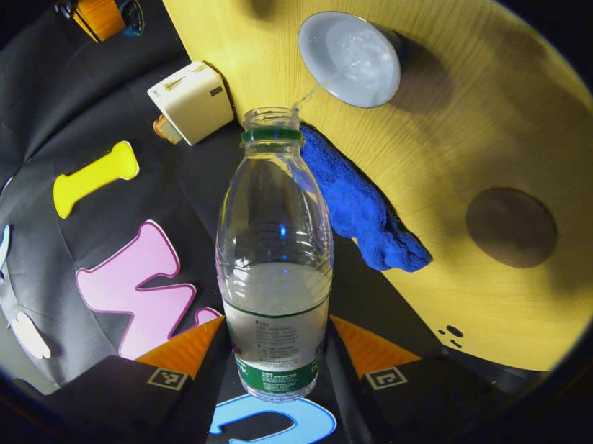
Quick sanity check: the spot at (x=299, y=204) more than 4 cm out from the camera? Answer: yep
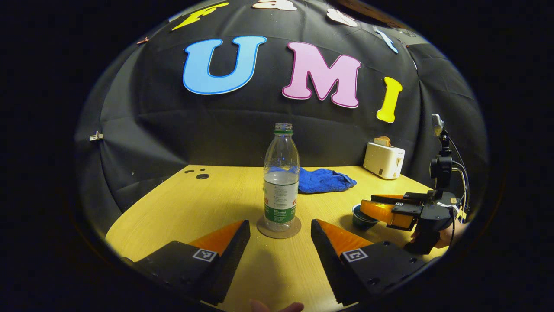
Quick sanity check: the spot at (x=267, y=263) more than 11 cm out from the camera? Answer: yep
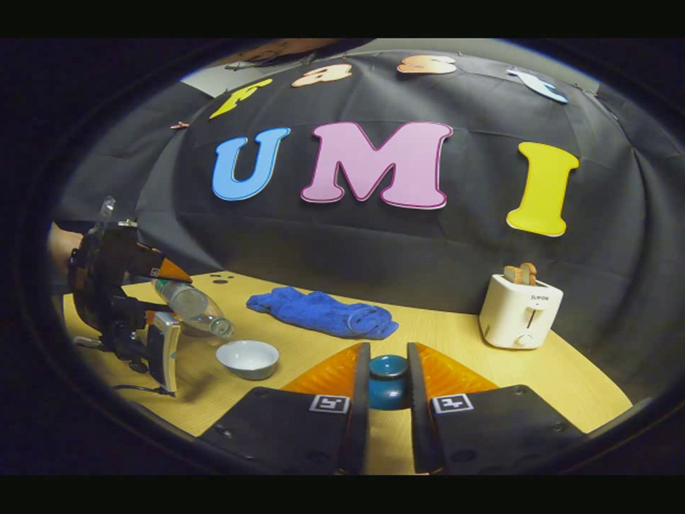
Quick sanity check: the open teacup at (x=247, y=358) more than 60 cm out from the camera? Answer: nope
